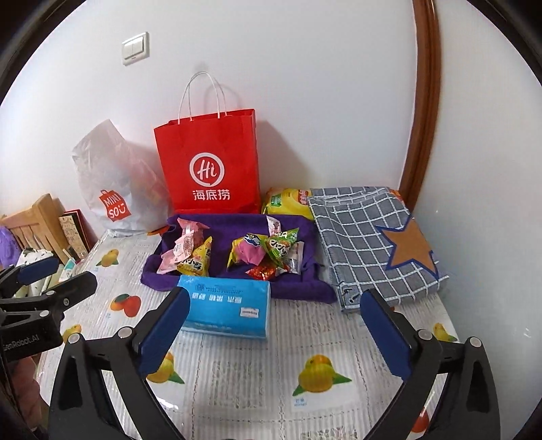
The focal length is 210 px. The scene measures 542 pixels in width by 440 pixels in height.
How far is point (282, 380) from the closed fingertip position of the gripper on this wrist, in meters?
0.210

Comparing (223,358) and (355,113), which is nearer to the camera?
(223,358)

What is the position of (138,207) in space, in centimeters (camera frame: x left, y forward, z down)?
(34.5, 44.4, -5.7)

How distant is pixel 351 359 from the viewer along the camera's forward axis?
0.261 meters

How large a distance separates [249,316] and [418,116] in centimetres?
65.5

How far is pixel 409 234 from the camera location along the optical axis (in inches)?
16.80

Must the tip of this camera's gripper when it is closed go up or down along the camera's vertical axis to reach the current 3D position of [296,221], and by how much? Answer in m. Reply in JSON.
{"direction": "up", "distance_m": 0.056}

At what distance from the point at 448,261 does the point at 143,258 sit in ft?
2.593

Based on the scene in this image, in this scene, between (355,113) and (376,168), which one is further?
(376,168)

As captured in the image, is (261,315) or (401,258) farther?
(401,258)

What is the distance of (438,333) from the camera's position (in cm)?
26.3

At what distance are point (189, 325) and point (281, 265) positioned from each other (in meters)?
0.194

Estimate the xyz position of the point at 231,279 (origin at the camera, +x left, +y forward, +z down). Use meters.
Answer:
(0.069, 0.321, 0.078)

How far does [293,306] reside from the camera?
347 mm

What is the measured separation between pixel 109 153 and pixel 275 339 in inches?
20.20

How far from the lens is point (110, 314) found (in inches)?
11.83

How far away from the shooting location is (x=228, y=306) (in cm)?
28.1

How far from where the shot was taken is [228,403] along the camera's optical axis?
0.208 m

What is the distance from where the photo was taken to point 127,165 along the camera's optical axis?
39.1 cm

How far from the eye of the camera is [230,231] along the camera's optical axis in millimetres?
505

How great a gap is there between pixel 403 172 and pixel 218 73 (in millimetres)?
611

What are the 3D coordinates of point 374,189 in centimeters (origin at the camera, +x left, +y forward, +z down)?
(-27.6, 53.0, -11.5)

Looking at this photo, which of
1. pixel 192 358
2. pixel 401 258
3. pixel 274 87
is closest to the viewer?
pixel 192 358

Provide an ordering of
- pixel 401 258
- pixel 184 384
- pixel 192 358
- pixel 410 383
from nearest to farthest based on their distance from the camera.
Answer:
pixel 410 383 < pixel 184 384 < pixel 192 358 < pixel 401 258

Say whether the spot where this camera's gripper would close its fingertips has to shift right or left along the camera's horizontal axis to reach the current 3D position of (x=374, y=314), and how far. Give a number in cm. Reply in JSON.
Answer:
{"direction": "right", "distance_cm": 4.9}

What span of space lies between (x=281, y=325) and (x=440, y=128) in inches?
25.07

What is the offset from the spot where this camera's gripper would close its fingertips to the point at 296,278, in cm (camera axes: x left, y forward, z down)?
(-4.0, 26.0, 5.4)
